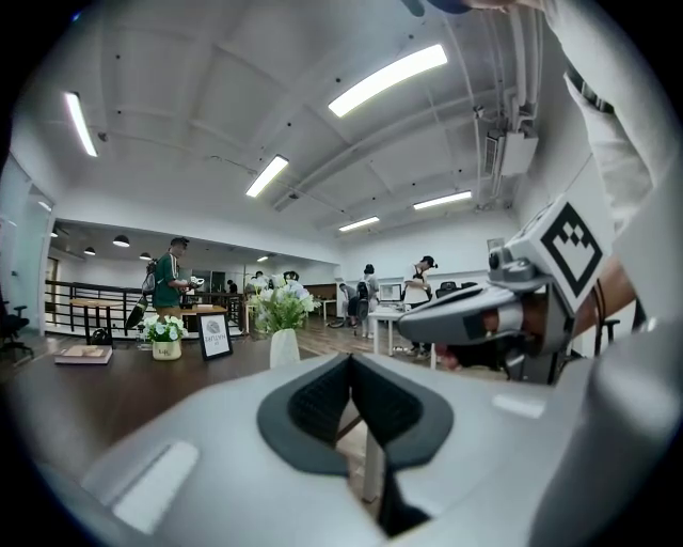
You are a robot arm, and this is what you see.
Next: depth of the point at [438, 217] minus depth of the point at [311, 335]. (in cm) 62
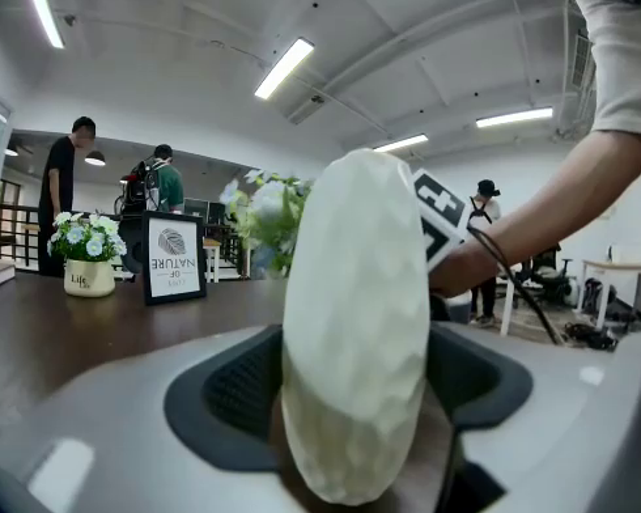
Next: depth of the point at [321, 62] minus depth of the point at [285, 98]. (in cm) -90
